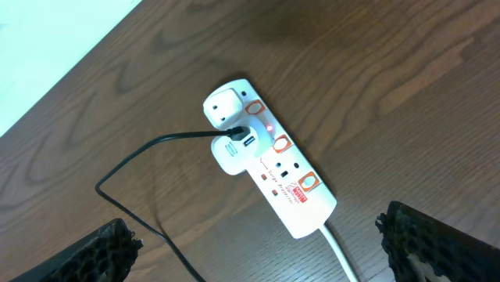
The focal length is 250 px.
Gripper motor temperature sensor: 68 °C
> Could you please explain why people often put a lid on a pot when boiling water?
A lid keeps heat from escaping, so the water boils sooner and less energy is used.
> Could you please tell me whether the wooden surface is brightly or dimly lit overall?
Fairly dimly lit
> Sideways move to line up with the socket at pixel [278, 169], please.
From here, 3.5 centimetres to the right.
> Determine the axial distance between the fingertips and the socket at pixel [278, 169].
Approximately 18.5 centimetres.
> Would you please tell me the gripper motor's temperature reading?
68 °C
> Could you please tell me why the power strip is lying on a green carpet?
The power strip is actually lying on a brown, wood-grained surface, not a green carpet.
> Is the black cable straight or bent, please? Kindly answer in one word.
Bent
